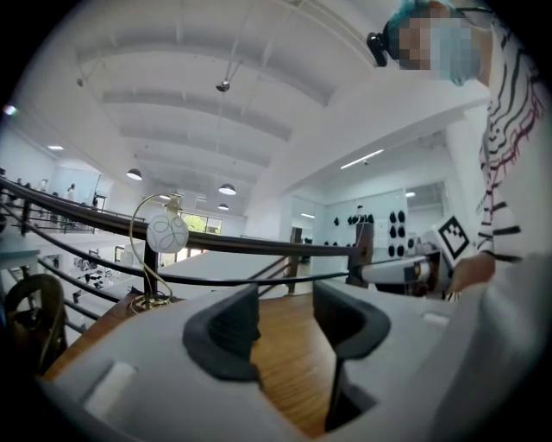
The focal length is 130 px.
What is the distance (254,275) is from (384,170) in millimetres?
4001

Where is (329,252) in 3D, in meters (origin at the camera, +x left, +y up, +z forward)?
(-0.385, -0.260, 0.980)

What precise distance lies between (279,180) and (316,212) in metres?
1.894

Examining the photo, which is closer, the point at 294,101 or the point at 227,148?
the point at 294,101

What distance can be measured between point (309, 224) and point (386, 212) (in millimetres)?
2656

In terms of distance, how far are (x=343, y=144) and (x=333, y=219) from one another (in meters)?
3.033

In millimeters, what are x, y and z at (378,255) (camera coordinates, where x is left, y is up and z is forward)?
(-2461, -914, 2770)

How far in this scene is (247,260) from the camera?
2.231 metres

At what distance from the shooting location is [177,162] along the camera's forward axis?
449.3 cm

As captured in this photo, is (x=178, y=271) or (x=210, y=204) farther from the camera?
(x=210, y=204)

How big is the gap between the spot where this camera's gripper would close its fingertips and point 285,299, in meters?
0.697

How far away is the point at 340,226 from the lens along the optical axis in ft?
13.328

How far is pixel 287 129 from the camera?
333.9cm

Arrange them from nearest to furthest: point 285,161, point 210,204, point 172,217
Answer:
point 172,217 → point 285,161 → point 210,204

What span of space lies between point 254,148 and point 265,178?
1220 mm

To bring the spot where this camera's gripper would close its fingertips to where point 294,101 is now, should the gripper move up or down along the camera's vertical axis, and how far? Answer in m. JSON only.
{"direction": "up", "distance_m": 2.781}

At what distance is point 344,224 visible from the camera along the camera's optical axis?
3.927 meters

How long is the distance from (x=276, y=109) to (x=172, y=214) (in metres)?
3.594

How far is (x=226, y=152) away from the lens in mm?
4247

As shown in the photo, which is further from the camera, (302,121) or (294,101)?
(302,121)

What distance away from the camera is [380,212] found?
289.8 centimetres

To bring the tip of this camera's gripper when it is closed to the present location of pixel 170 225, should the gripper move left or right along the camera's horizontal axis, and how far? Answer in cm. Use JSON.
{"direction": "left", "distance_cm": 34.6}

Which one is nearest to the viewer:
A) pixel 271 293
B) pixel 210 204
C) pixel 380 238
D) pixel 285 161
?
pixel 271 293

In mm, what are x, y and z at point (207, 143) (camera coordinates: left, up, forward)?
(2628, 2739, 3929)

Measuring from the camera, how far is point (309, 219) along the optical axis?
4.838m

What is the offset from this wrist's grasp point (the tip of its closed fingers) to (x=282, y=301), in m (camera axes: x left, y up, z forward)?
(-0.002, -0.393, 0.529)

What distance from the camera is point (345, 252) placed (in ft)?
3.557
